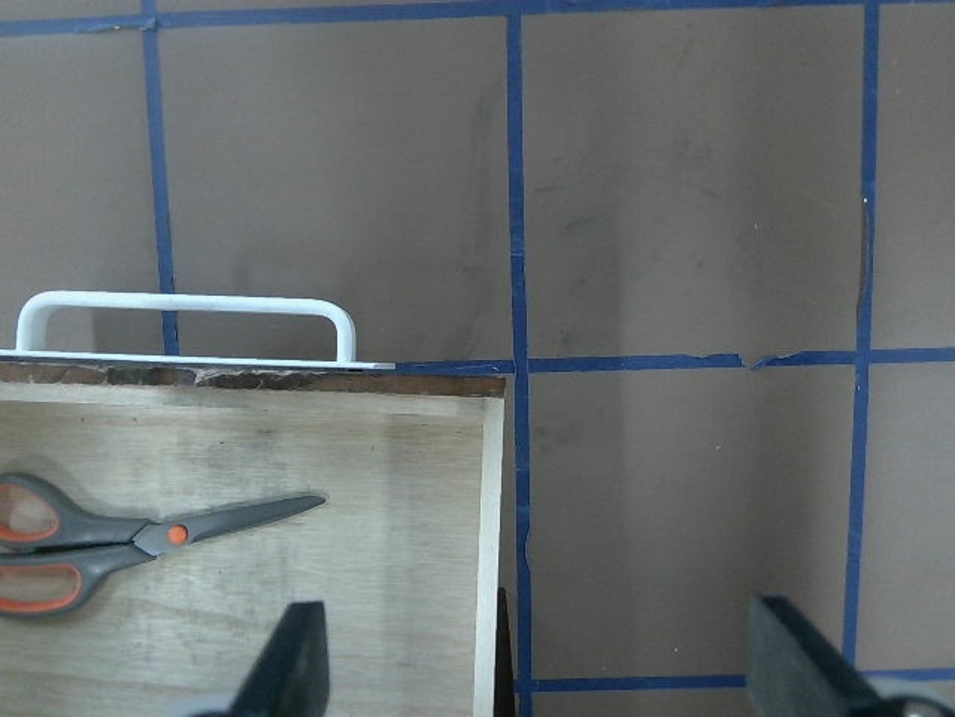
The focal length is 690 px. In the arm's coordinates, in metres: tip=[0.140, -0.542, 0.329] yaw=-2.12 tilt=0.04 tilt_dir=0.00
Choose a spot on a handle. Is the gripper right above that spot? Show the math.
Handle: pixel (45, 583)
Spot straight below the gripper: (508, 413)
Error right in the picture: about -0.247 m
Error up in the picture: about -0.069 m
Picture right, in the arm's axes = (cos(yaw), sin(yaw)) = (cos(-2.12), sin(-2.12)) = (-0.522, -0.853)
Picture up, in the arm's axes = (-sin(yaw), cos(yaw)) = (0.853, -0.522)
Move = error right * picture right + error up * picture up = -0.247 * (-0.522, -0.853) + (-0.069) * (0.853, -0.522) = (0.070, 0.247) m
New position = tip + move = (0.140, -0.542) + (0.070, 0.247) = (0.210, -0.295) m
Distance to move = sqrt(0.070^2 + 0.247^2) = 0.257 m
Lined up (within 0.02 m)? 0.257 >= 0.02, so no
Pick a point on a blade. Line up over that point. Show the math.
Blade: pixel (157, 538)
Spot straight below the gripper: (508, 413)
Error right in the picture: about -0.185 m
Error up in the picture: about -0.044 m
Picture right, in the arm's axes = (cos(yaw), sin(yaw)) = (cos(-2.12), sin(-2.12)) = (-0.522, -0.853)
Picture up, in the arm's axes = (-sin(yaw), cos(yaw)) = (0.853, -0.522)
Move = error right * picture right + error up * picture up = -0.185 * (-0.522, -0.853) + (-0.044) * (0.853, -0.522) = (0.059, 0.181) m
New position = tip + move = (0.140, -0.542) + (0.059, 0.181) = (0.199, -0.361) m
Distance to move = sqrt(0.059^2 + 0.181^2) = 0.190 m
Lined up already (within 0.02 m)? 0.190 >= 0.02, so no
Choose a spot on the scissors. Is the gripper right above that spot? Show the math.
Scissors: pixel (67, 548)
Spot straight below the gripper: (508, 413)
Error right in the picture: about -0.232 m
Error up in the picture: about -0.050 m
Picture right, in the arm's axes = (cos(yaw), sin(yaw)) = (cos(-2.12), sin(-2.12)) = (-0.522, -0.853)
Picture up, in the arm's axes = (-sin(yaw), cos(yaw)) = (0.853, -0.522)
Move = error right * picture right + error up * picture up = -0.232 * (-0.522, -0.853) + (-0.050) * (0.853, -0.522) = (0.078, 0.224) m
New position = tip + move = (0.140, -0.542) + (0.078, 0.224) = (0.218, -0.318) m
Distance to move = sqrt(0.078^2 + 0.224^2) = 0.237 m
Lined up (within 0.02 m)? 0.237 >= 0.02, so no
